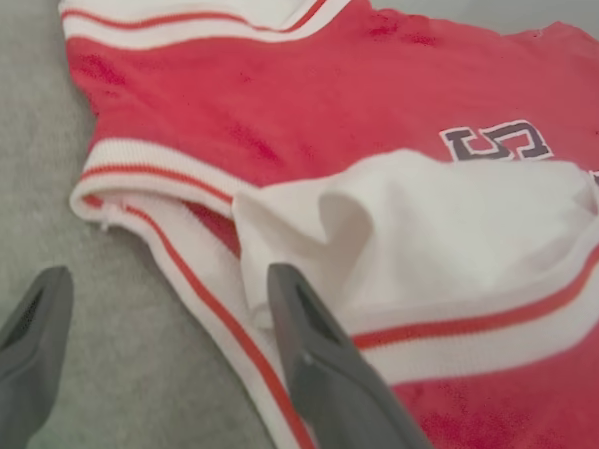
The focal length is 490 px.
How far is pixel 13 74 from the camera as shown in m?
0.17

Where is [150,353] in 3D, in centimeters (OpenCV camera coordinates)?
(-3.8, 3.3, 12.4)

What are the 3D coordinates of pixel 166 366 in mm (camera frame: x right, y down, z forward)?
(-34, 37, 124)

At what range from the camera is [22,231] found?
0.13 metres

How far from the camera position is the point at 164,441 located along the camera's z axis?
0.11 metres

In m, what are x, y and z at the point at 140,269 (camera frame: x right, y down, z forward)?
(-0.046, 0.013, 0.138)

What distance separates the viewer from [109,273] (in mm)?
133

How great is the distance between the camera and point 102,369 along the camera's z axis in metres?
0.12

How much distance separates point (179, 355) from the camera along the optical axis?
0.13 m

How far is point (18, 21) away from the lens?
188 mm

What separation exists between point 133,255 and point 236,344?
0.133 feet

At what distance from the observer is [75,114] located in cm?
16.8

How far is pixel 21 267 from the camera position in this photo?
0.12 meters
